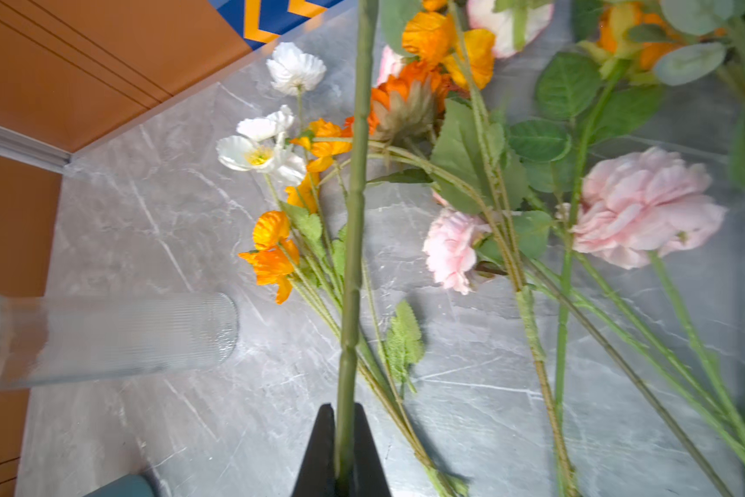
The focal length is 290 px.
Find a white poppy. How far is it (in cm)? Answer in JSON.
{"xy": [297, 69], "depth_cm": 30.2}
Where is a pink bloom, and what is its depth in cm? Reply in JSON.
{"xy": [646, 206], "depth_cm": 17.2}
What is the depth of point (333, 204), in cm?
32.9
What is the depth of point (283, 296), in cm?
29.1
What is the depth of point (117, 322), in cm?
26.8
